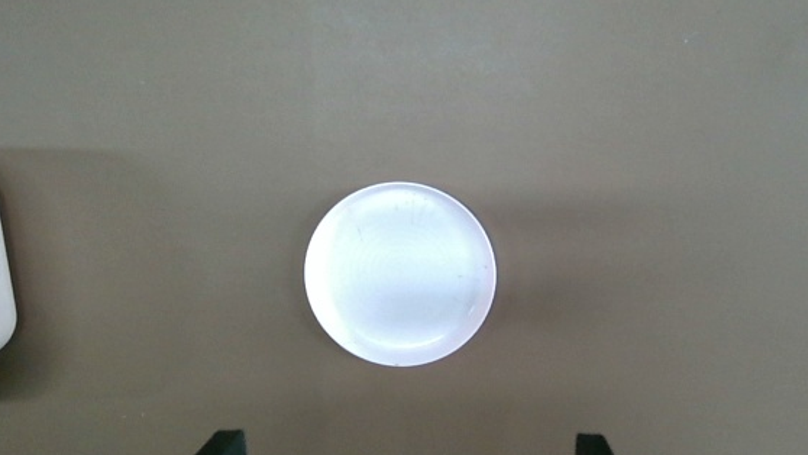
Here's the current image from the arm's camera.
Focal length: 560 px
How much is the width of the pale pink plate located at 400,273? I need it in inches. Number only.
7.4
